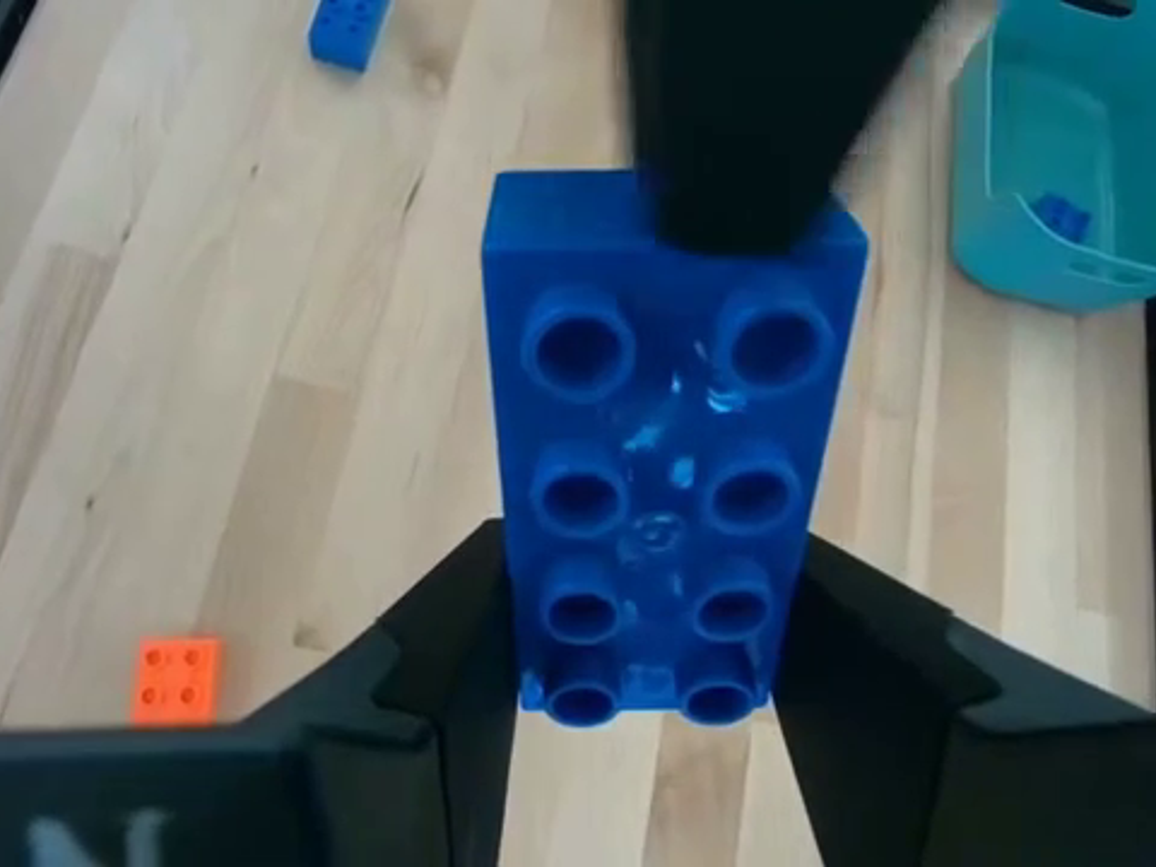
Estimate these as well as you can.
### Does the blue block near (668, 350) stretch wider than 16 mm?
yes

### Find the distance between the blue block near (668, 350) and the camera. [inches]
~2.7 in

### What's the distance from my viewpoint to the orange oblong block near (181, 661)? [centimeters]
~34.8 cm

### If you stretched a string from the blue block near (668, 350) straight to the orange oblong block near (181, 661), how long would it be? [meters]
~0.346 m

